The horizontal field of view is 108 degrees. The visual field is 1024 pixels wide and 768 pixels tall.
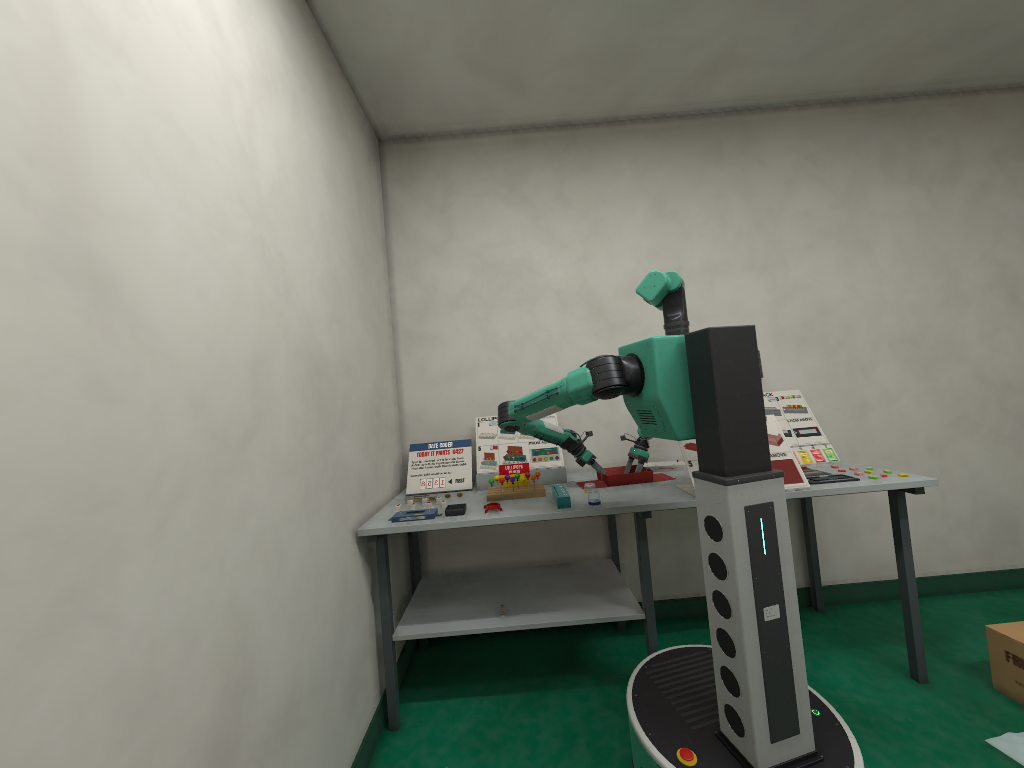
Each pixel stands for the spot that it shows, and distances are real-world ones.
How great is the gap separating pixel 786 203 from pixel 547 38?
1.510 meters

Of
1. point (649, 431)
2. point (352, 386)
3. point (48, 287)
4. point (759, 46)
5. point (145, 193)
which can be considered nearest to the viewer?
point (48, 287)

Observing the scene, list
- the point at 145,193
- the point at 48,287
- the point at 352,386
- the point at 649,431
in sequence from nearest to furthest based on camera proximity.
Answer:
the point at 48,287, the point at 145,193, the point at 649,431, the point at 352,386

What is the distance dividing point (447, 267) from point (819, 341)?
2.052 meters

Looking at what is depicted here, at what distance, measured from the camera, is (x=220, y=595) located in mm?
745

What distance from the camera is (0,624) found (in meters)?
0.433

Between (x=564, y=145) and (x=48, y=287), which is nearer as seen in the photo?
(x=48, y=287)

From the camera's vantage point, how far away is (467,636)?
195.0 cm

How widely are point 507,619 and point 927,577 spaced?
2252 millimetres

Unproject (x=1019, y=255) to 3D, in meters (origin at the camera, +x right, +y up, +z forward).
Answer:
(2.764, 0.700, 2.034)

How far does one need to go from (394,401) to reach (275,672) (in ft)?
4.007

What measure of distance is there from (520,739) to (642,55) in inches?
111.09

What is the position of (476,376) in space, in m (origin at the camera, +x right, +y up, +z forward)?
(-0.191, 0.040, 2.010)

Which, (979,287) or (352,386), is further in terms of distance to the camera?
(979,287)

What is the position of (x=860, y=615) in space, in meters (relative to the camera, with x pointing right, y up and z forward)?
(1.732, -1.150, 1.856)

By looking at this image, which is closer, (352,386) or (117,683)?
(117,683)

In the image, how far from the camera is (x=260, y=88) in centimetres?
102.3

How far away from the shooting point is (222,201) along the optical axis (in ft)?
2.767

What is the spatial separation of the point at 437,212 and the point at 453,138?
0.424 meters

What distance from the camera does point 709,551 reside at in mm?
991

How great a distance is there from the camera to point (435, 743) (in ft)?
4.451

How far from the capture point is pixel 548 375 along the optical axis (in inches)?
79.14

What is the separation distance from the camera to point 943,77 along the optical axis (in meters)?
1.954
